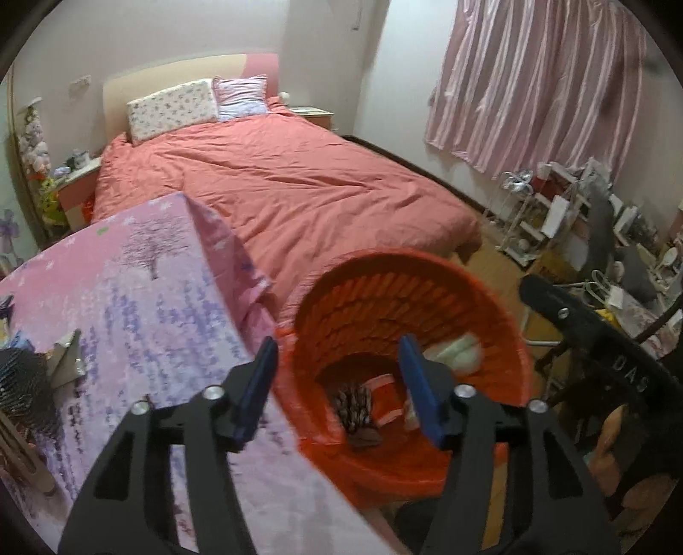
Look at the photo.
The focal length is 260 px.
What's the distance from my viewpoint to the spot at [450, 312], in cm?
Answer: 33.1
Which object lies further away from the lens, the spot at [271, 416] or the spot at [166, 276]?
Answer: spot at [166, 276]
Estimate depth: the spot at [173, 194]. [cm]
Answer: 32.7
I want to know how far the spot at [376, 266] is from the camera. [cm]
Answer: 31.6
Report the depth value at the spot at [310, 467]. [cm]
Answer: 13.8
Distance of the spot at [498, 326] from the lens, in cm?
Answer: 27.1
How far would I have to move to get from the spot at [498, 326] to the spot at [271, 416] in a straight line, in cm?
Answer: 26.6
